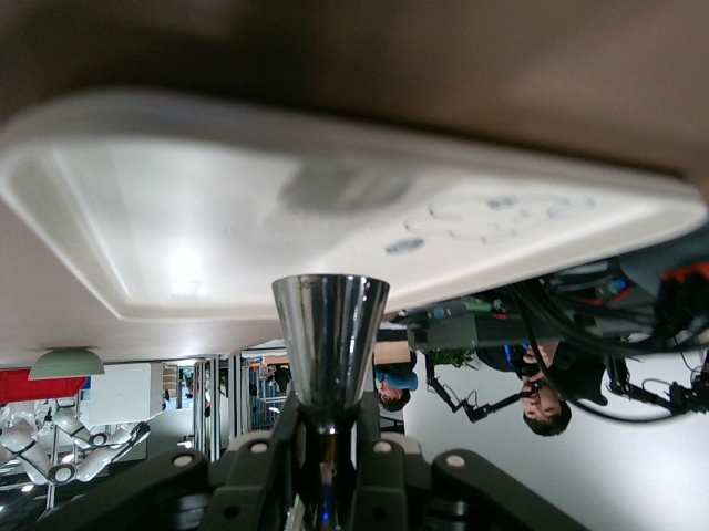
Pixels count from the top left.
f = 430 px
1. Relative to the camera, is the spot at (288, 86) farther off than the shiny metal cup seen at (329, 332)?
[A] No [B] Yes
A
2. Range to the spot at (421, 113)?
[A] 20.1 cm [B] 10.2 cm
B
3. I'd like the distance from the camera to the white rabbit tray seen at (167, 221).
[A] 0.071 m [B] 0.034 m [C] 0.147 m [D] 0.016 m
C
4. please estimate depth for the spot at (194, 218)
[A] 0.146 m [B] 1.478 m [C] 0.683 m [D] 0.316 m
A
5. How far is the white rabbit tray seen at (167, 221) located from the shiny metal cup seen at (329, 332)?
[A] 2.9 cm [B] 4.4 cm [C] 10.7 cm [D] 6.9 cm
D
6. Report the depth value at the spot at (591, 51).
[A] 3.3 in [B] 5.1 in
A
